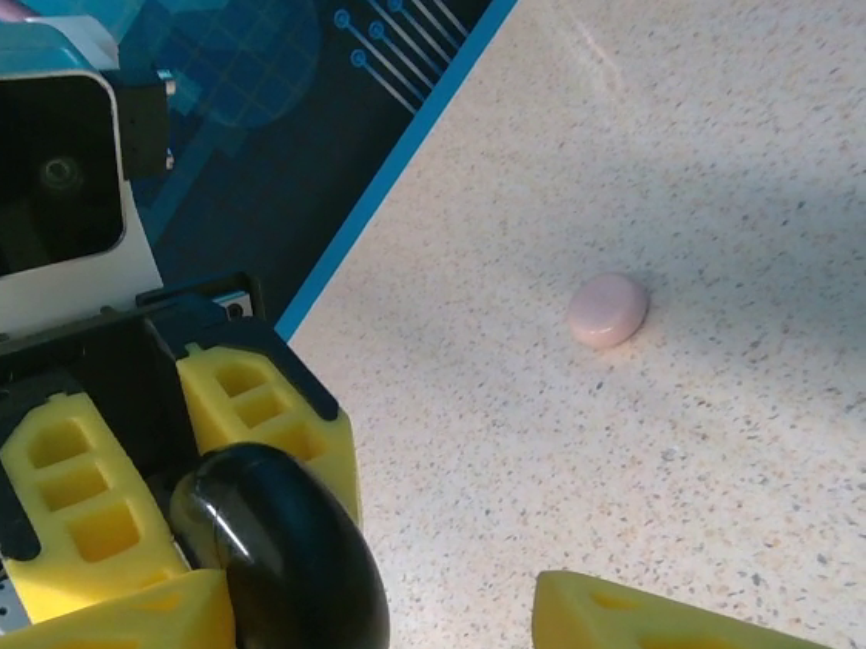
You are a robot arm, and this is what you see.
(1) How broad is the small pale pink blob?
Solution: Approximately 4.8 centimetres.
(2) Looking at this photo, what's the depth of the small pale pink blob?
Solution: Its depth is about 35.9 centimetres.
